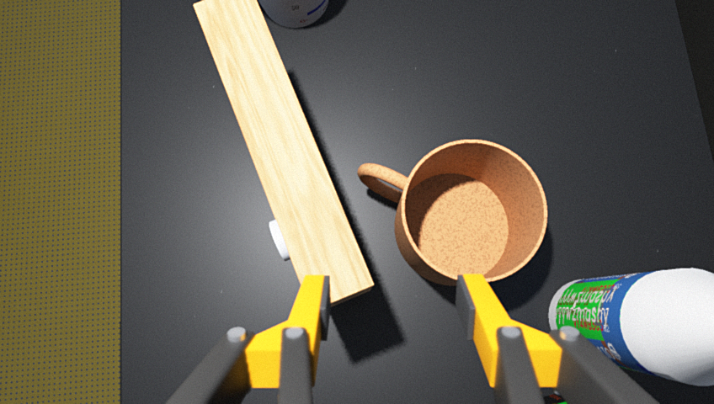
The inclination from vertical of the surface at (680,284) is 25°.
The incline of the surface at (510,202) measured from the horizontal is 89°.
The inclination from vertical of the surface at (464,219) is 90°.
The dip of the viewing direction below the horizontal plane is 79°.
